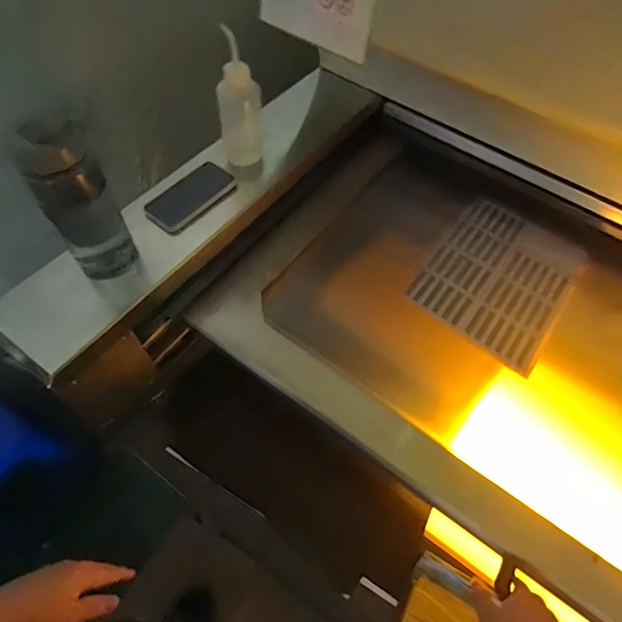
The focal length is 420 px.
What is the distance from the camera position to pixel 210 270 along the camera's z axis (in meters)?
0.763

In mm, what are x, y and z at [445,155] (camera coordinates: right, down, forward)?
(322, -373, 1012)

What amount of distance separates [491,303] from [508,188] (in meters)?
0.367

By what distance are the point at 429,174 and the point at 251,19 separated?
0.515 m

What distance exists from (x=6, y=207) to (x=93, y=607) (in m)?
0.955

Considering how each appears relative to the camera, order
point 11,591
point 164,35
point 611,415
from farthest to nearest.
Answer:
point 611,415 → point 164,35 → point 11,591

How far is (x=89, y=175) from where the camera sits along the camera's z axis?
52.3 cm

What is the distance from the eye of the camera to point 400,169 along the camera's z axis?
1.012 metres

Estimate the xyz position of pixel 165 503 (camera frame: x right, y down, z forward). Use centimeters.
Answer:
(-43.7, 58.0, 126.9)

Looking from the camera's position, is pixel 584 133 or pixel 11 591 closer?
pixel 11 591

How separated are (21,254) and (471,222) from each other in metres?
1.153

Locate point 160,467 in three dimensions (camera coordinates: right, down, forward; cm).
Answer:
(-45.1, 46.9, 126.5)

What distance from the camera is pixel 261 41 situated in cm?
80.5

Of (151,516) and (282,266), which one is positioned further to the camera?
(151,516)

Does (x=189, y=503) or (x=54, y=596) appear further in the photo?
(x=189, y=503)

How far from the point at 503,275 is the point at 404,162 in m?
0.369

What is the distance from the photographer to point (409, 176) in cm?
102.1

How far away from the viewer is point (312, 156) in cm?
83.5

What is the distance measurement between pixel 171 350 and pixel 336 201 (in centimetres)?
45.2

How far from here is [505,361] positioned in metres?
0.734

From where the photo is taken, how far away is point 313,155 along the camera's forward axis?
2.745 feet

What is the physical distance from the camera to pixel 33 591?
17.38 inches

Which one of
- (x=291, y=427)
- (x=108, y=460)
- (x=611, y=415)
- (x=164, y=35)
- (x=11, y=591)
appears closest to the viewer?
(x=11, y=591)
